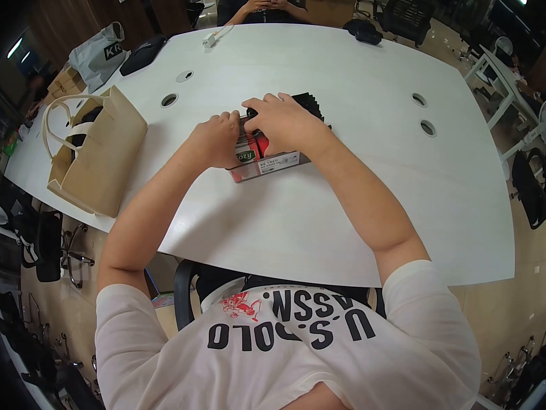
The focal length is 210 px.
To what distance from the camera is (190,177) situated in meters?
0.28

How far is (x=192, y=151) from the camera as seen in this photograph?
0.913 ft

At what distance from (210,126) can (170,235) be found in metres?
0.24

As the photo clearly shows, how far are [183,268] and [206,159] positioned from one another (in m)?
0.36

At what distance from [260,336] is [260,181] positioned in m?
0.29

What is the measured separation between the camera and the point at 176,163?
0.896 ft

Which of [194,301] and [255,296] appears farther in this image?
[194,301]

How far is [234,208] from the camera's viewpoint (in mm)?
421

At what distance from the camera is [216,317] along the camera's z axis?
0.31 m

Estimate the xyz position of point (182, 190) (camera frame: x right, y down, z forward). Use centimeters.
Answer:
(-13.5, -2.1, 29.1)

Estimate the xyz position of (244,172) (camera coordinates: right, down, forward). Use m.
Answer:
(-0.058, -0.064, 0.418)

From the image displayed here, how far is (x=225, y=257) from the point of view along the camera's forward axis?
388 mm

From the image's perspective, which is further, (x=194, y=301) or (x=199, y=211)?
(x=194, y=301)

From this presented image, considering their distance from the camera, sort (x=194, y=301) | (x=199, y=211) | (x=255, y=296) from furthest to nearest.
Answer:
(x=194, y=301) → (x=199, y=211) → (x=255, y=296)

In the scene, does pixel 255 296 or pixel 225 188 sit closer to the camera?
pixel 255 296

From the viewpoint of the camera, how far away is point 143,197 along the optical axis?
0.26m

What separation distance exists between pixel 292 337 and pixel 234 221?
24.7cm

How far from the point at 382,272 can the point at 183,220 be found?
0.40 meters

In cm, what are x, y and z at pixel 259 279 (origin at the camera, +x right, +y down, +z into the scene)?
(-3.3, 17.0, 45.7)

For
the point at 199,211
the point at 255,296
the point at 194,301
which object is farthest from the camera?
the point at 194,301

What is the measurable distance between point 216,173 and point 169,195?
7.47 inches

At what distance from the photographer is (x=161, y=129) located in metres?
0.53

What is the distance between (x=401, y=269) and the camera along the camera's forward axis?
0.843ft
